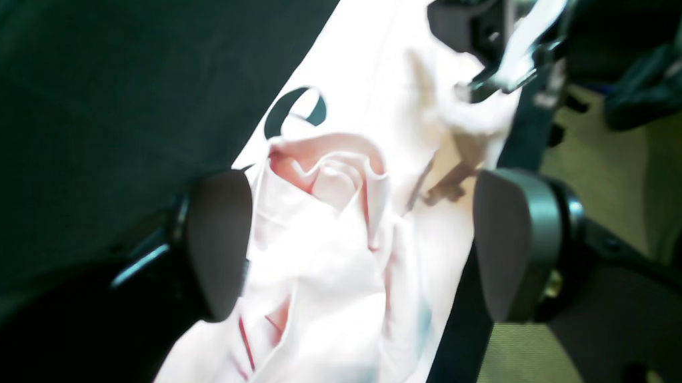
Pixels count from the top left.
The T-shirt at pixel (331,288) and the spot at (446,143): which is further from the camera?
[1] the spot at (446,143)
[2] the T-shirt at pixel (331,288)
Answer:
[1]
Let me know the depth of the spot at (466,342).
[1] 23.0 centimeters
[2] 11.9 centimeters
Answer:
[1]
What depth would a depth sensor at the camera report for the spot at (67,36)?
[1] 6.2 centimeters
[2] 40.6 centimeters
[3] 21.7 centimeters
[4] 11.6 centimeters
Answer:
[3]
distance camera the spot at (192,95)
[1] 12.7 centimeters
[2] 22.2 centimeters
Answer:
[2]
